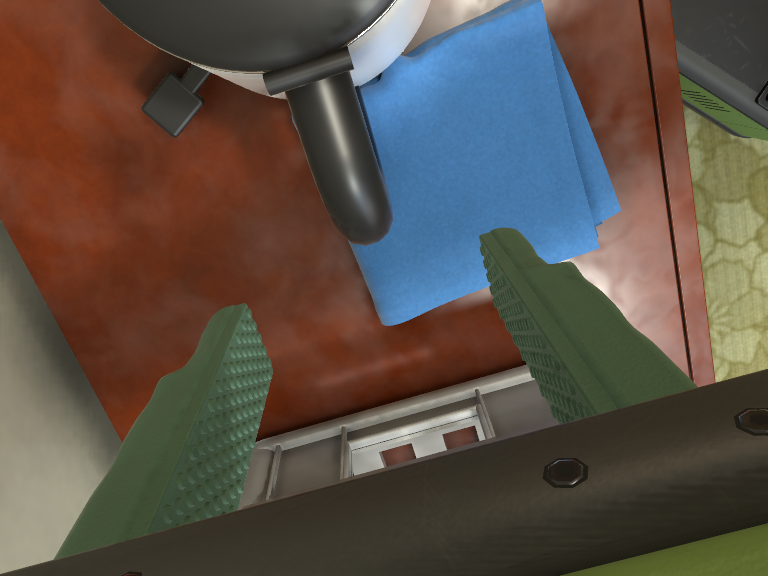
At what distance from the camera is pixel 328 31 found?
0.623 feet

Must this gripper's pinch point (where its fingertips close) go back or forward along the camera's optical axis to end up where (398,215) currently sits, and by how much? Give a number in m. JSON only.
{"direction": "forward", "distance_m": 0.216}

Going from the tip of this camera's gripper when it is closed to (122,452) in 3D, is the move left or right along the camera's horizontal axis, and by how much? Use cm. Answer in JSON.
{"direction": "left", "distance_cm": 4.7}

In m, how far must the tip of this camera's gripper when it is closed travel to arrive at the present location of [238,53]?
0.09

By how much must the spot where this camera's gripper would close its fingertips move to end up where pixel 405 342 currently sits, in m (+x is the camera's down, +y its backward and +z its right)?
(0.035, -0.271, 0.019)

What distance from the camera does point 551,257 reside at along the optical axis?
0.41 metres

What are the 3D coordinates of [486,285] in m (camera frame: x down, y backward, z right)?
(-0.002, -0.419, 0.069)

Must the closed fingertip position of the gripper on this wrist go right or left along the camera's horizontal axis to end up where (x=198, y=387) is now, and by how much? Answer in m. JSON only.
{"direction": "left", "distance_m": 0.038}

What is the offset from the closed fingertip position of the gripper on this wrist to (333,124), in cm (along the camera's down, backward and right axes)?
(-6.0, -2.6, -1.4)

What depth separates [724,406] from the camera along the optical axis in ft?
0.23

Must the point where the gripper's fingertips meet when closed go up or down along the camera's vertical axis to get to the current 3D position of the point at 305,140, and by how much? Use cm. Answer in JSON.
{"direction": "up", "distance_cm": 5.6}

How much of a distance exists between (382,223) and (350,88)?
0.168 ft

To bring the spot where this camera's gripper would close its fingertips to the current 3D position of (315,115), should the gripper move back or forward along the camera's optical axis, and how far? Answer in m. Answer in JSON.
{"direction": "forward", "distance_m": 0.025}

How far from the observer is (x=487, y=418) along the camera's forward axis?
0.41m

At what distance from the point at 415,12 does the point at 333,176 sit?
0.10 m

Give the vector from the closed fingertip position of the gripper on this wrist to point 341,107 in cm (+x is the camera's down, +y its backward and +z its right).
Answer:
(-6.6, -2.6, -1.1)

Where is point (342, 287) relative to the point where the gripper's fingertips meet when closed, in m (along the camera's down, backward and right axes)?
(-0.005, -0.253, -0.026)

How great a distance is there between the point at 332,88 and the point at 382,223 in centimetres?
5.4

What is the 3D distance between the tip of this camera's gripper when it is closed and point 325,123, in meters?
0.07

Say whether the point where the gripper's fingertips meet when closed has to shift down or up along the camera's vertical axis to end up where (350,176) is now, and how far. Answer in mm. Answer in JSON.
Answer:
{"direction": "up", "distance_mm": 44}
